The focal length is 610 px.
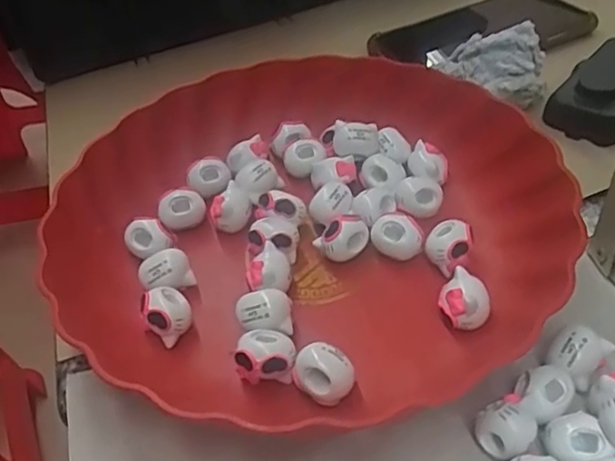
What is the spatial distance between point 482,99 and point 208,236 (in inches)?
6.67

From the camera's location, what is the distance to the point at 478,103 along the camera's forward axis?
339 millimetres

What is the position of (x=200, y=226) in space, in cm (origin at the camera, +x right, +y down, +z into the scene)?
(-5.9, -0.2, 33.7)

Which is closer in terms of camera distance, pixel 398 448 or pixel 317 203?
pixel 398 448

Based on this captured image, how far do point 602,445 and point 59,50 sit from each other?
1.702 ft

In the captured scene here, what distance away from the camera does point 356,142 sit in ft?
1.131

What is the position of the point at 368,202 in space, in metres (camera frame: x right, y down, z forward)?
(0.032, -0.014, 0.319)

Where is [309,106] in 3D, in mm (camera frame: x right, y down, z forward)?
(1, -77, 378)

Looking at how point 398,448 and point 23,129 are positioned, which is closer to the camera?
point 398,448

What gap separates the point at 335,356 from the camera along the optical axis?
255mm

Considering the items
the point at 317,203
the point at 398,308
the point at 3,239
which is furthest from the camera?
the point at 3,239

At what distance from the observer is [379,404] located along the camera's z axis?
269 mm

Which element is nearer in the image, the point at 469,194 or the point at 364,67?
the point at 469,194

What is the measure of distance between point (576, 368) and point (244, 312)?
0.473 feet

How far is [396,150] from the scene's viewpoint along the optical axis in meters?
0.355

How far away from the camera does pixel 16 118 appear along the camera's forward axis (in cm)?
163.8

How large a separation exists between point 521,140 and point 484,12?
0.245m

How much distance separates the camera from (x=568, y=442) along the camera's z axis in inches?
8.98

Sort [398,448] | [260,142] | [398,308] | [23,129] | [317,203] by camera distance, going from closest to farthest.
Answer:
[398,448]
[398,308]
[317,203]
[260,142]
[23,129]

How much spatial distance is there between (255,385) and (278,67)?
202 mm

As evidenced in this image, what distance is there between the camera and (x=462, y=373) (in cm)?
26.9

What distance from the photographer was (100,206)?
0.325m

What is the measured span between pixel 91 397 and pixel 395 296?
0.487 ft
